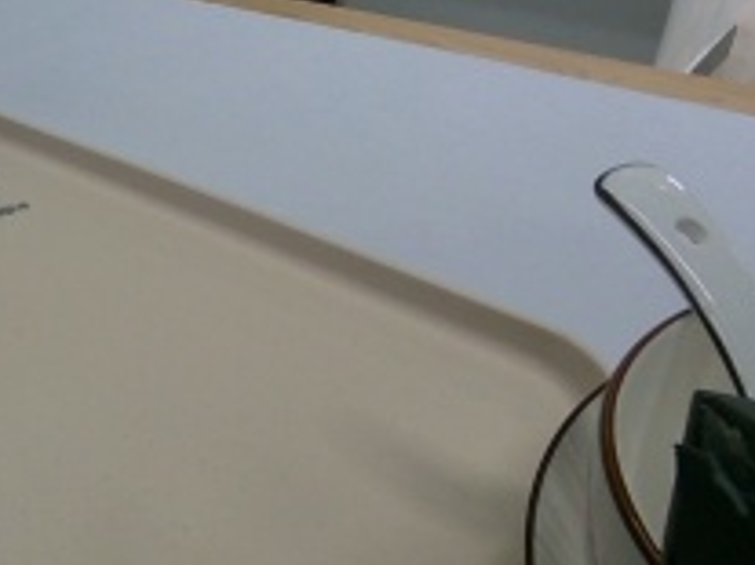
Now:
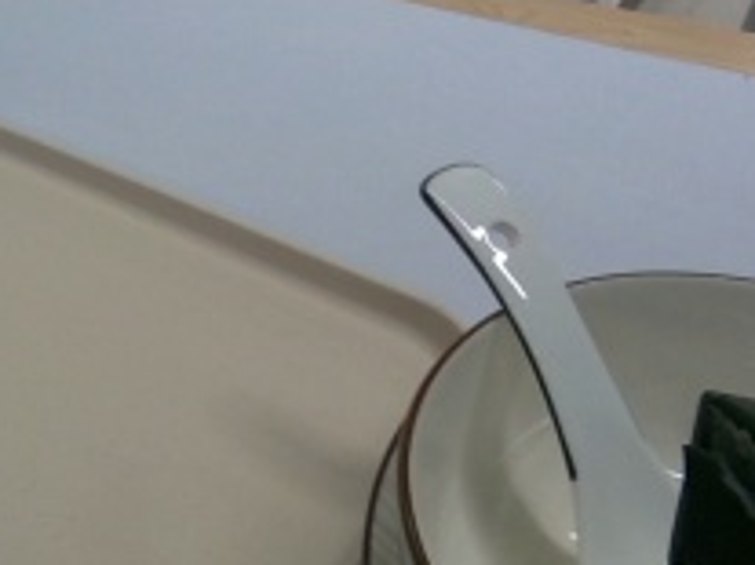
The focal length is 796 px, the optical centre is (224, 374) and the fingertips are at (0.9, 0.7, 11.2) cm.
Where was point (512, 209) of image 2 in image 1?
[693, 207]
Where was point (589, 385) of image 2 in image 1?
out of view
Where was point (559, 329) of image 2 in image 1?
[754, 331]
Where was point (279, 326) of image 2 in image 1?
[394, 351]
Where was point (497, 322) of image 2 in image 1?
[687, 319]
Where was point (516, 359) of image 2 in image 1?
[709, 357]
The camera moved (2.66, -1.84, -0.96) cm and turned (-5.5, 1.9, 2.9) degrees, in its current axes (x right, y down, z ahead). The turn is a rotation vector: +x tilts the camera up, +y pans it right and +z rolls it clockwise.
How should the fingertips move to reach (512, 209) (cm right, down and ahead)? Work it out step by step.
Same point in image 1: (693, 207)
Lens distortion: small
Without the rotation = (693, 207) rotated by (5.5, -1.9, -2.9) degrees = (659, 106)
Disparity in x = 659 − 512 = 147 px
Pixels from centre = 659 − 224 = 435 px
Depth = (focal length × move right − pixels from centre × move ahead) / disparity = (796 × 2.66 − 435 × (-0.96)) / 147 = (2117.36 − (-417.6)) / 147 = 2534.96 / 147 = 17.2 cm
Right of the camera = (x − centre x) × depth / focal length = (512 − 224) × 17.2 / 796 = 6.2 cm
Down from the camera = (y − centre y) × depth / focal length = (209 − 374) × 17.2 / 796 = -3.6 cm
Offset = (right, down, depth) − fingertips = (6.2, -3.6, 17.2) − (0.9, 0.7, 11.2) = (5.3, -4.3, 6.0) cm
Between the fingers? no
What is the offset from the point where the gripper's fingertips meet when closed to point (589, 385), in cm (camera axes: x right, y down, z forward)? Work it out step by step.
Same point in image 1: out of view, so can't triangulate
Estimated depth ≈ 15.8 cm
Right of the camera = (x − centre x) × depth / focal length = (589 − 224) × 15.8 / 796 = 7.2 cm
Down from the camera = (y − centre y) × depth / focal length = (385 − 374) × 15.8 / 796 = 0.2 cm
Offset = (right, down, depth) − fingertips = (7.2, 0.2, 15.8) − (0.9, 0.7, 11.2) = (6.3, -0.5, 4.6) cm
Between the fingers? no
